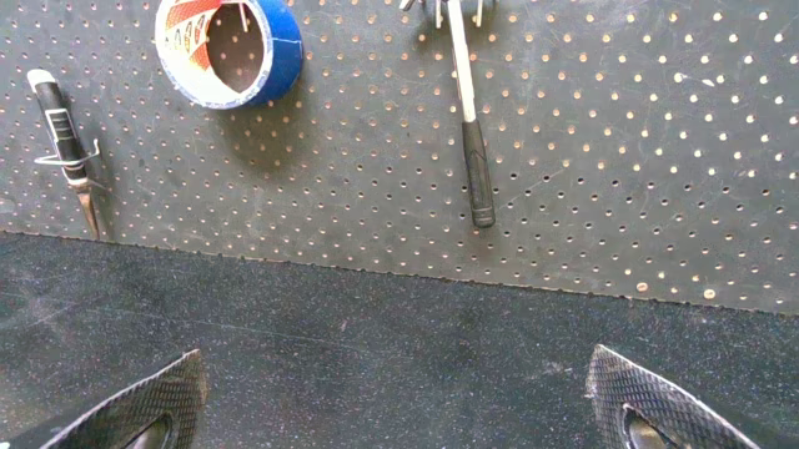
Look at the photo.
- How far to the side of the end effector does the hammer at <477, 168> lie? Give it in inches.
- Right by 2.3 in.
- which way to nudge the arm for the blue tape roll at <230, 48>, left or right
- Left.
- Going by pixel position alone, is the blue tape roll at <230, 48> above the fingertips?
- Yes.
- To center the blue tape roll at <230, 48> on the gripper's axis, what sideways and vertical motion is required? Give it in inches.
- Left by 5.5 in, then up by 1.8 in.
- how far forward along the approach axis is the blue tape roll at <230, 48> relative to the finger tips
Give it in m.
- About 0.283 m.
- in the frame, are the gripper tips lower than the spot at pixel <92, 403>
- No.
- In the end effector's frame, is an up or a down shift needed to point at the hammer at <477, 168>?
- Down.
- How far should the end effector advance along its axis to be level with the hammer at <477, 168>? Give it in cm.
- About 24.0 cm.
